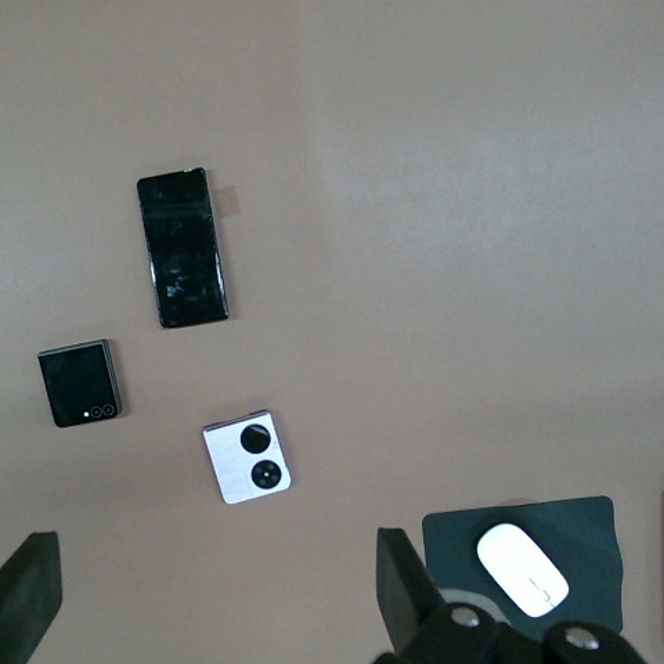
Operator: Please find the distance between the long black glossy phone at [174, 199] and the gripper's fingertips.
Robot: 44.5 cm
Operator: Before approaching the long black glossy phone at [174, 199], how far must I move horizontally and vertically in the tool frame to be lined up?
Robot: left: 7.3 cm, up: 17.0 cm
